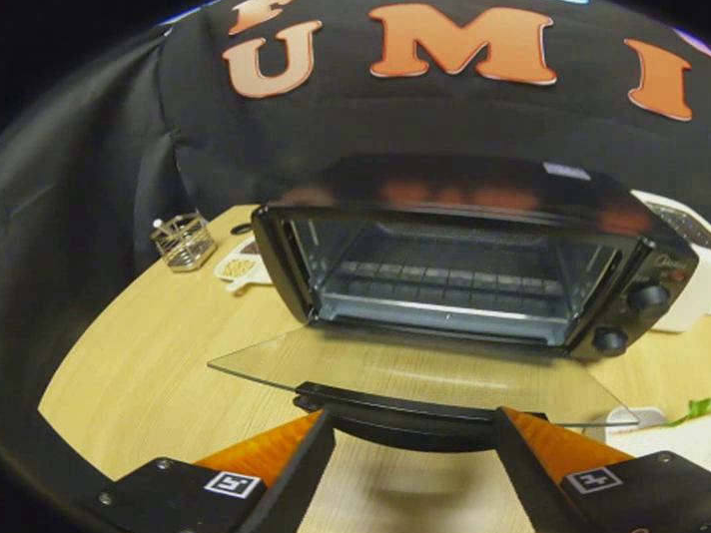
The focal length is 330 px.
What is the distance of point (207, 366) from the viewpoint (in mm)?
356

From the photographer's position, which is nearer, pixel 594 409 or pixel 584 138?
pixel 594 409

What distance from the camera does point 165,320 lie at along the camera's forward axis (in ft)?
1.485

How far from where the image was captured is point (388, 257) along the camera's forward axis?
40.8cm

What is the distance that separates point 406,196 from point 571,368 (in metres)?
0.263

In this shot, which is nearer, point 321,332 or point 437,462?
point 437,462

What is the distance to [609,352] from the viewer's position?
220 millimetres

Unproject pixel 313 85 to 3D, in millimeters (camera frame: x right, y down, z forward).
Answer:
(-103, -420, 562)

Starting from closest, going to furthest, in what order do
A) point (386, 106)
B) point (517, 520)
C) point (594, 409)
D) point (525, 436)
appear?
point (525, 436) → point (517, 520) → point (594, 409) → point (386, 106)

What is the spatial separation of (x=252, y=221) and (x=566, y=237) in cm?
24.0

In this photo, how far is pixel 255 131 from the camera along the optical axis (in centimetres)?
69.3

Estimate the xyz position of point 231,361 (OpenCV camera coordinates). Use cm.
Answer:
(-15.2, 12.3, 35.5)

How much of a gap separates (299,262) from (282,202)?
6.7cm

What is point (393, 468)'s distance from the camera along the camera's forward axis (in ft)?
0.719

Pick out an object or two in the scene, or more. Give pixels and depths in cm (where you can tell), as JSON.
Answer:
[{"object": "wooden table", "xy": [166, 372], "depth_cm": 35.5}, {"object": "sandwich", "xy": [699, 433]}, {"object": "black toaster oven", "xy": [464, 253], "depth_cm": 40.3}, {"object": "white appliance", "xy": [699, 277]}, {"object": "wire basket", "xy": [183, 241]}, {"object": "small white dish", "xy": [243, 265], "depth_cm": 54.5}]

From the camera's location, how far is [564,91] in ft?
1.286

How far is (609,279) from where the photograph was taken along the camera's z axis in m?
0.192

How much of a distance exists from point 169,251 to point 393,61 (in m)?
0.568
